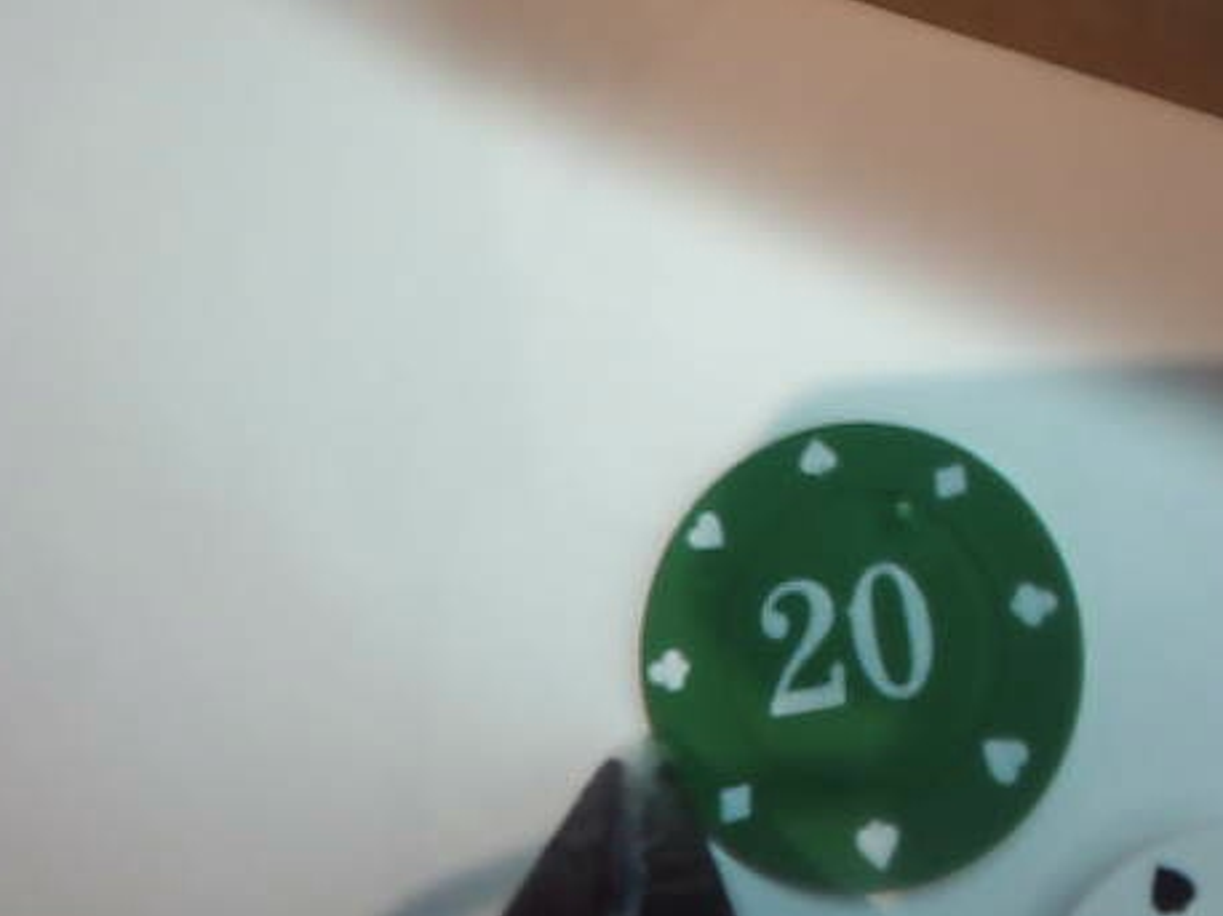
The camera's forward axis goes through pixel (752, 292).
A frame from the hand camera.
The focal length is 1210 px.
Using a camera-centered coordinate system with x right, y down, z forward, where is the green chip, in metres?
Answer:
(0.010, 0.029, 0.106)
